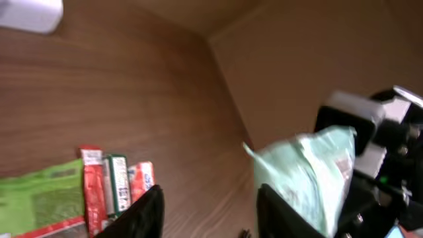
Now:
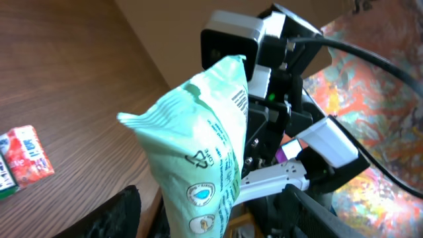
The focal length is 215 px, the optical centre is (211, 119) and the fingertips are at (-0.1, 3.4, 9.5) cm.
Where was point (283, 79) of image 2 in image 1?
[401, 163]
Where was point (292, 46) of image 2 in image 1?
[416, 133]
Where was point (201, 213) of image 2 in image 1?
out of view
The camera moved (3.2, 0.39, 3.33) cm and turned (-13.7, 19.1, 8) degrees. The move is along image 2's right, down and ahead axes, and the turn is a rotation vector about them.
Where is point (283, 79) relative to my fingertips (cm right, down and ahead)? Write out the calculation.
In image 1: (401, 163)
Lens distortion: small, but the parallax is too slight for a reliable depth
Estimated depth ≈ 25.0 cm
Right of the camera = (x − centre x) × depth / focal length = (283 − 211) × 25.0 / 215 = 8.4 cm
Down from the camera = (y − centre y) × depth / focal length = (79 − 119) × 25.0 / 215 = -4.7 cm
Offset = (right, down, depth) − fingertips = (8.4, -4.7, 25.0) − (-0.1, 3.4, 9.5) = (8.5, -8.1, 15.5) cm
Between the fingers? no
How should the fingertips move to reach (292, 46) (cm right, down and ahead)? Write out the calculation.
In image 1: (416, 133)
Lens distortion: small, but the parallax is too slight for a reliable depth
Estimated depth ≈ 20.8 cm
Right of the camera = (x − centre x) × depth / focal length = (292 − 211) × 20.8 / 215 = 7.8 cm
Down from the camera = (y − centre y) × depth / focal length = (46 − 119) × 20.8 / 215 = -7.1 cm
Offset = (right, down, depth) − fingertips = (7.8, -7.1, 20.8) − (-0.1, 3.4, 9.5) = (7.9, -10.5, 11.3) cm
Between the fingers? no
